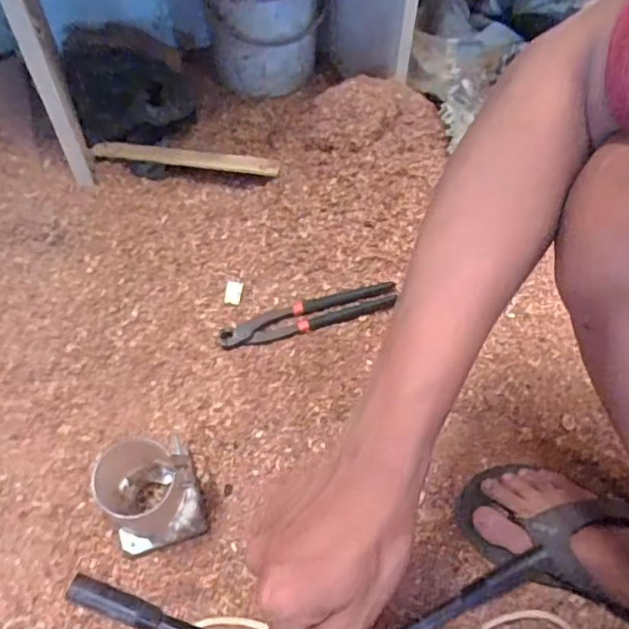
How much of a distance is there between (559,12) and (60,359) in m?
0.896

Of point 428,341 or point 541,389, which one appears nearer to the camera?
point 428,341

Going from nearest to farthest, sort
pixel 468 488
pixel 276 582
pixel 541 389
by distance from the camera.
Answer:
pixel 276 582, pixel 468 488, pixel 541 389

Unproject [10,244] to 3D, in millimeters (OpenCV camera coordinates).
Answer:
(-360, -83, 673)

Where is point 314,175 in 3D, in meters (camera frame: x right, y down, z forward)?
(0.001, -0.186, 0.764)

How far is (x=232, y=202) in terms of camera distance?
2.664 ft

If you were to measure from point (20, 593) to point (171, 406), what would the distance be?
22.5 centimetres

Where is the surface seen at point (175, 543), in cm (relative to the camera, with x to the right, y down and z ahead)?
(-13.6, 22.5, 55.8)

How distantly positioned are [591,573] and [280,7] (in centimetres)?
80.2

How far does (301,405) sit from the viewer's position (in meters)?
0.659

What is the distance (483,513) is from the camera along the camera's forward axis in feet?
1.797

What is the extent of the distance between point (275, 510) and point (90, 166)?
58.4 centimetres

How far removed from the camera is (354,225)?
74.8cm

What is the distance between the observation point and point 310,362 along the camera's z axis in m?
0.679

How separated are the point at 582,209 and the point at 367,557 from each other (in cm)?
20.0

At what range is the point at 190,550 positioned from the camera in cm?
55.7

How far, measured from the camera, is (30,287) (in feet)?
2.198

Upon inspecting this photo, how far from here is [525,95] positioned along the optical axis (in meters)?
0.291

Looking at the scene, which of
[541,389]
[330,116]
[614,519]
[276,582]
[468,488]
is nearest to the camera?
[276,582]

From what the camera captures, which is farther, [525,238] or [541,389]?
[541,389]

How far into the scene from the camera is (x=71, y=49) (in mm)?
793

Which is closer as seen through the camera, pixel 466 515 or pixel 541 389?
pixel 466 515

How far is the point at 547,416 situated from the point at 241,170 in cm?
50.3
